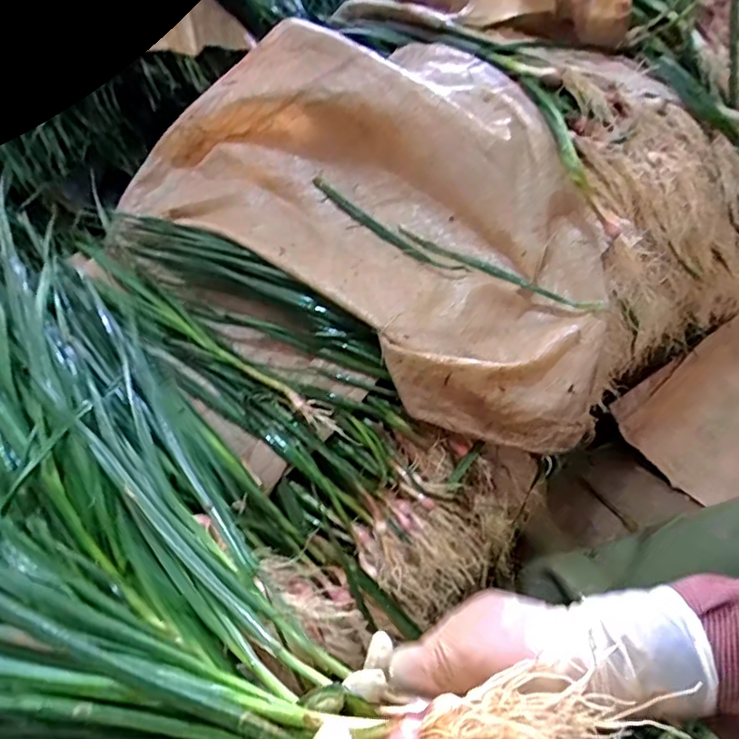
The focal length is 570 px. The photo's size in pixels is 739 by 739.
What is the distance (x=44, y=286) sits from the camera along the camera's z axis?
0.521m

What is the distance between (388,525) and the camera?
19.25 inches

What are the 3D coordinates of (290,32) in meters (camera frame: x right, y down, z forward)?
(-0.078, -0.333, 0.562)

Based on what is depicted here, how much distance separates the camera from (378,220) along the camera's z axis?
564 millimetres

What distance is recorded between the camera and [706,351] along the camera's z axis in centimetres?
80.1

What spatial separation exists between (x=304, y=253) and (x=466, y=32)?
0.305 meters

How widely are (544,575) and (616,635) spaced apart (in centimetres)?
32.6

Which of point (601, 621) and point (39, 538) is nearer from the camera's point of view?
point (601, 621)

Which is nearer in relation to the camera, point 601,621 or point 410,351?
point 601,621

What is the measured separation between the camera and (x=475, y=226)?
0.533 m

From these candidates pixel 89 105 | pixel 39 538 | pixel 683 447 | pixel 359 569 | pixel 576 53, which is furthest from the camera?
pixel 683 447

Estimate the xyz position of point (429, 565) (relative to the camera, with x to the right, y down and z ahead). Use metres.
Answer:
(0.052, 0.169, 0.486)

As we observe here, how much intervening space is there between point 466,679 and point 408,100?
1.519 feet

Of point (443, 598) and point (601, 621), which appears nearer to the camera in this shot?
point (601, 621)

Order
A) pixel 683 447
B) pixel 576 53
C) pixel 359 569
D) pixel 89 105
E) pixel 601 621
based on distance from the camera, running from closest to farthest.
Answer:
1. pixel 601 621
2. pixel 359 569
3. pixel 576 53
4. pixel 89 105
5. pixel 683 447

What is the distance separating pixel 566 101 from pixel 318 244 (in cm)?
27.5

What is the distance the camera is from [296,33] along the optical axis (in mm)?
558

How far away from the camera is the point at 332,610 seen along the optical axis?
1.349 feet

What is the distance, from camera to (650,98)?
55.3 cm

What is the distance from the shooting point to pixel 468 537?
1.678ft

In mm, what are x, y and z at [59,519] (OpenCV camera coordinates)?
(-217, 105, 397)

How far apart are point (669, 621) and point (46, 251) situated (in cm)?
62.7

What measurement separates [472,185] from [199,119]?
0.312 metres
